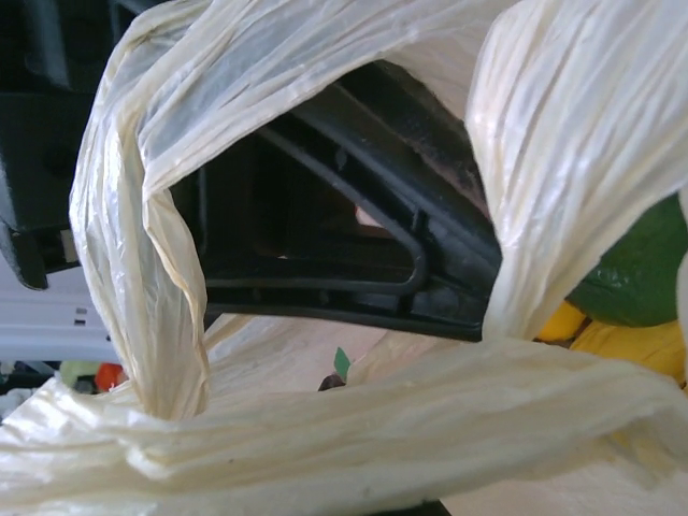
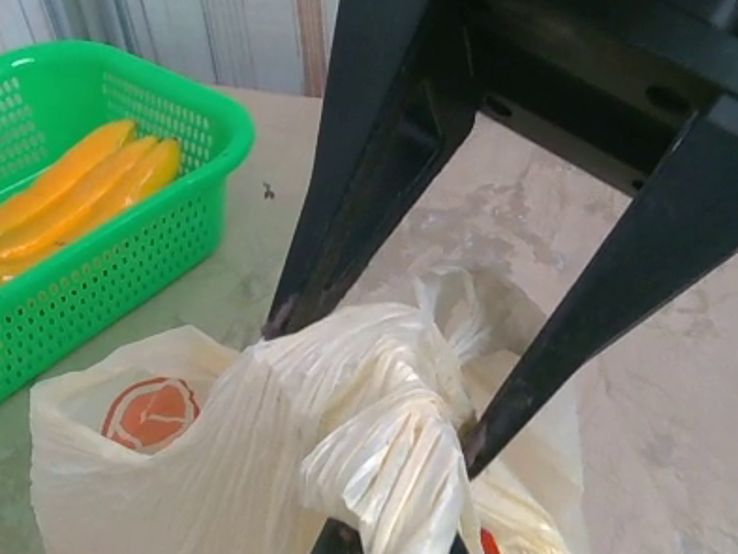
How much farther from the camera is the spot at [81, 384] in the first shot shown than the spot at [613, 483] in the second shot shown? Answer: 584 millimetres
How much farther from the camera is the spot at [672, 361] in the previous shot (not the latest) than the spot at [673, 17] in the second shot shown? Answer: 87 millimetres
